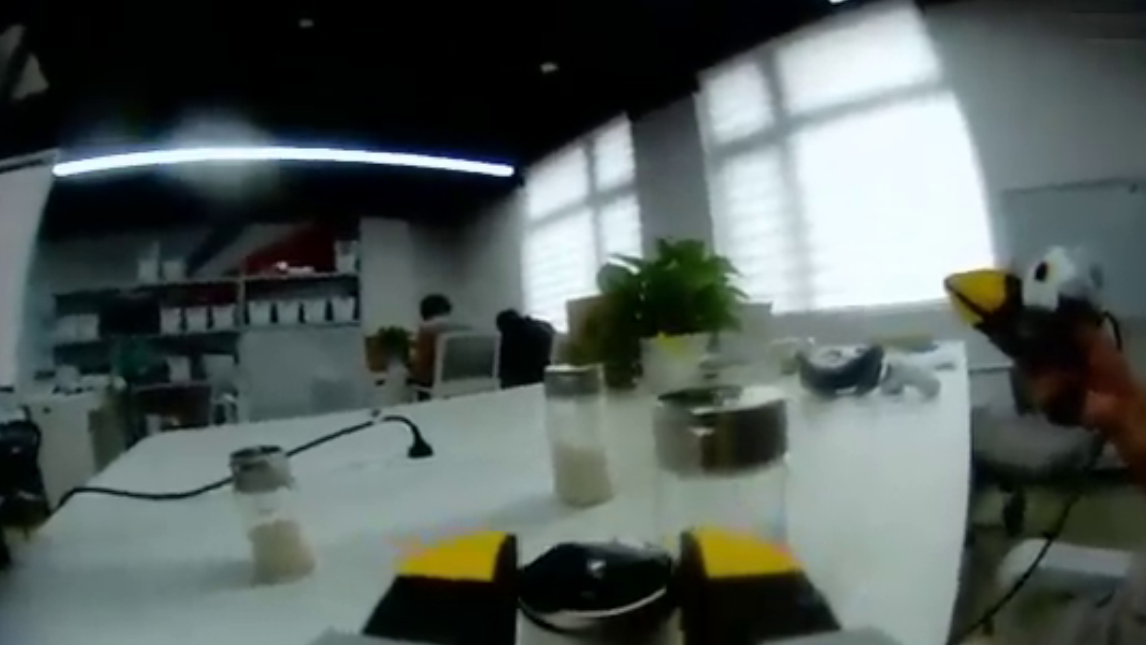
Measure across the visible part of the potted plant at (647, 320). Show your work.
Actual size ≈ 37.7 cm
Edges: (596, 337), (739, 290)
Apparent size = √((739 − 596)² + (337 − 290)²) = 151 px
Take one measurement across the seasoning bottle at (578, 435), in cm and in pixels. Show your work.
Actual size ≈ 4.9 cm
Edges: (549, 438), (605, 433)
Apparent size = √((605 − 549)² + (438 − 433)²) = 56 px
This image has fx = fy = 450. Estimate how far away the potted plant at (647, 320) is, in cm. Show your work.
Distance = focal length × actual size / apparent size = 450 × 37.7 / 151 = 112.4 cm
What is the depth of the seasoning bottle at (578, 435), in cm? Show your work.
Distance = focal length × actual size / apparent size = 450 × 4.9 / 56 = 39.4 cm
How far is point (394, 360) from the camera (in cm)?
297.8
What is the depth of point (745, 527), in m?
0.15
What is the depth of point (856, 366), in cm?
70.4
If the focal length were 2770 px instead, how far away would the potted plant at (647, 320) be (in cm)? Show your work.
Distance = focal length × actual size / apparent size = 2770 × 37.7 / 151 = 691.6 cm
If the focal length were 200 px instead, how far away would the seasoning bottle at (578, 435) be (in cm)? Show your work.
Distance = focal length × actual size / apparent size = 200 × 4.9 / 56 = 17.5 cm
